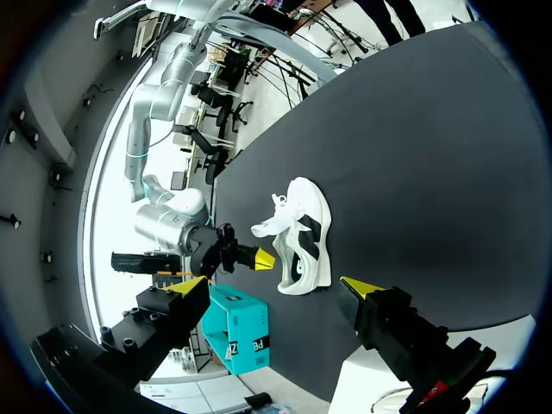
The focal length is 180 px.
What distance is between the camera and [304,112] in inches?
21.17

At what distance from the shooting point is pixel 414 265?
0.812 ft

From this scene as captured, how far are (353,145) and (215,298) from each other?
0.680 meters

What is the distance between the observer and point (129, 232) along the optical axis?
2392 mm

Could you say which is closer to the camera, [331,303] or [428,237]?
[428,237]

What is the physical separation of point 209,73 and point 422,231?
16.735ft

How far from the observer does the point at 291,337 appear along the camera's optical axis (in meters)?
0.470

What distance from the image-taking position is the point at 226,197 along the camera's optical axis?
1008 mm

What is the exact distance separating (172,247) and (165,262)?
245.8 cm

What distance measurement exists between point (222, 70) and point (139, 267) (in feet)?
13.809

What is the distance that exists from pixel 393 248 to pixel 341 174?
211 mm

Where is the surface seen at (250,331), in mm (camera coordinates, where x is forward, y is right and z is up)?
(521, -81, -410)

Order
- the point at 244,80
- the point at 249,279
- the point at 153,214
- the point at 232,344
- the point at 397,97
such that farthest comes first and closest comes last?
the point at 244,80 → the point at 249,279 → the point at 232,344 → the point at 153,214 → the point at 397,97

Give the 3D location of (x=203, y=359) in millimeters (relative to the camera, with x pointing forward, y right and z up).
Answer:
(2646, -1466, -3077)

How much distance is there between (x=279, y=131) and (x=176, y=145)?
328.1 centimetres

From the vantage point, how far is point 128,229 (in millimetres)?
2390

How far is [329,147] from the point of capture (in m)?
0.443

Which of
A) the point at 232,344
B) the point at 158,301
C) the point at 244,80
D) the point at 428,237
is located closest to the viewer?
the point at 158,301

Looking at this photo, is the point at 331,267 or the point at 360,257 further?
the point at 331,267

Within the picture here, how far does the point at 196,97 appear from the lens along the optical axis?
3.420 meters

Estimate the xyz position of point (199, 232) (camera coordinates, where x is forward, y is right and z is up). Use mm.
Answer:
(368, -161, -45)

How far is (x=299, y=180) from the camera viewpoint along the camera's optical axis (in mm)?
460

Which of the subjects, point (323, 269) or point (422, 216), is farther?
point (323, 269)
